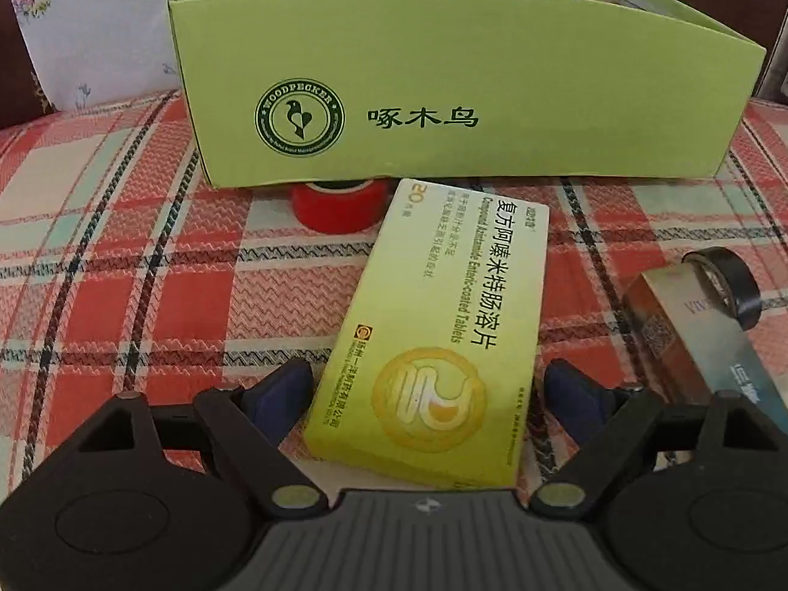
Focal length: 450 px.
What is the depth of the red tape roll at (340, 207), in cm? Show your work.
Physical size ≈ 2.3 cm
Opposite edges: (341, 182), (344, 234)
Size in the image = √((344 - 341)² + (234 - 182)²) = 52 px
Depth = focal length · physical size / size in the image = 450 · 2.3 / 52 = 19.9 cm
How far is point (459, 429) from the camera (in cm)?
12.4
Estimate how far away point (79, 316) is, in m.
0.157
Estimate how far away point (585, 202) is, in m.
0.223
